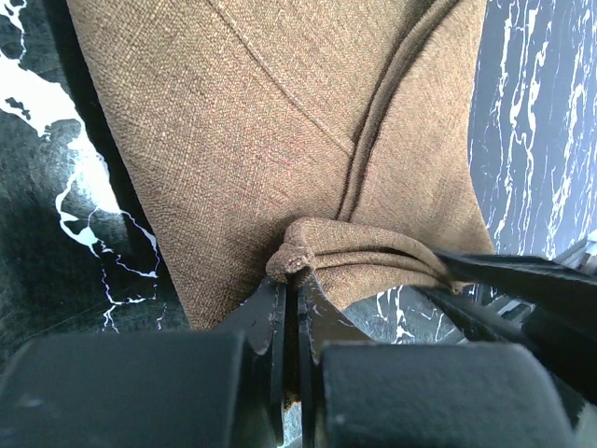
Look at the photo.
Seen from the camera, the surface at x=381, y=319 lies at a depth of 23 centimetres.
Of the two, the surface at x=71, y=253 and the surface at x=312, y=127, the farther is the surface at x=312, y=127.
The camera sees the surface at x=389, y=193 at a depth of 20 centimetres.
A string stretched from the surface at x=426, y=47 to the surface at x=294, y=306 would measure 16 centimetres.
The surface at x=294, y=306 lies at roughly 12 centimetres from the camera.
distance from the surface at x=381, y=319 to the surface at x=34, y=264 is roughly 19 centimetres
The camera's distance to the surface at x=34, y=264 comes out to 11 centimetres.
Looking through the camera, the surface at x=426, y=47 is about 19 centimetres away.
